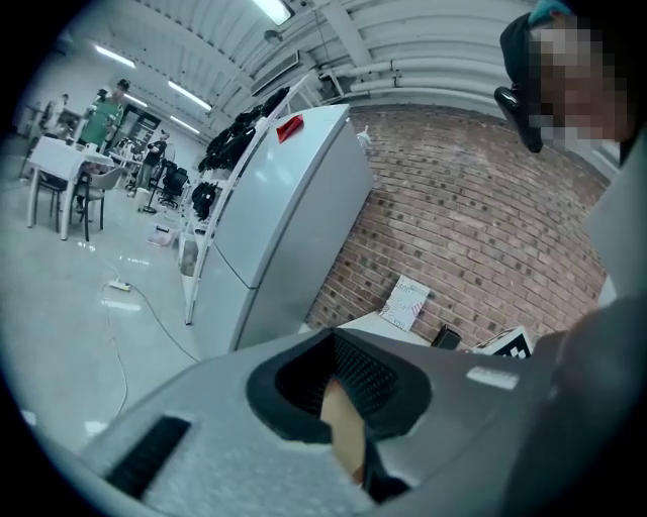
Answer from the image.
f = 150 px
Prompt: Give a pixel on a grey fridge, and its distance along the optical axis in centimetres.
Response: [273, 221], 53 cm

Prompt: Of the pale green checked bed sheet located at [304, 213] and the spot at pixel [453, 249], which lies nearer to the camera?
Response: not in the image

